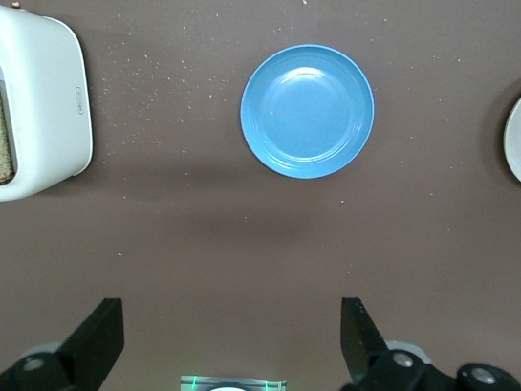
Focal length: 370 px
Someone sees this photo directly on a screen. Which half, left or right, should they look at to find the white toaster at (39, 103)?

left

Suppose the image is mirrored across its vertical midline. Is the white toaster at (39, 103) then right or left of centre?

right

